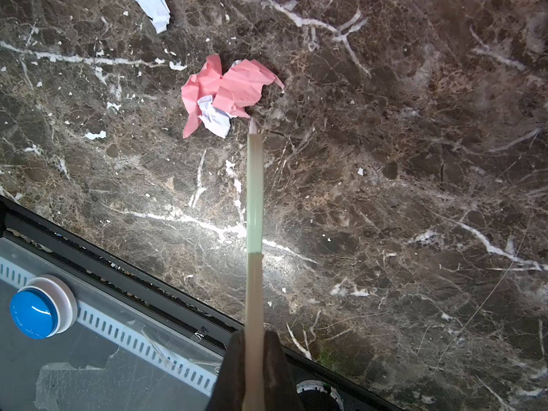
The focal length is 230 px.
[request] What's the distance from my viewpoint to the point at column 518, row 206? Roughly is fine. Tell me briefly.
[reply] 26 cm.
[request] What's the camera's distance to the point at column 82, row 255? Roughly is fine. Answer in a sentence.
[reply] I'd estimate 31 cm.
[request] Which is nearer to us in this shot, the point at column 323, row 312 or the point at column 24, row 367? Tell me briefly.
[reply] The point at column 323, row 312, it seems.
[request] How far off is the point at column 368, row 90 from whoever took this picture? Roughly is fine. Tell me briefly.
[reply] About 25 cm.
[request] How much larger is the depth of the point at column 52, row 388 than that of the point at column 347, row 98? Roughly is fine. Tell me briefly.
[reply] Roughly 10 cm farther from the camera.
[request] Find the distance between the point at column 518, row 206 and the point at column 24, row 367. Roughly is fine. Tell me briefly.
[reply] ~73 cm
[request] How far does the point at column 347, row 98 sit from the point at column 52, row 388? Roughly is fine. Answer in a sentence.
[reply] They're about 61 cm apart.
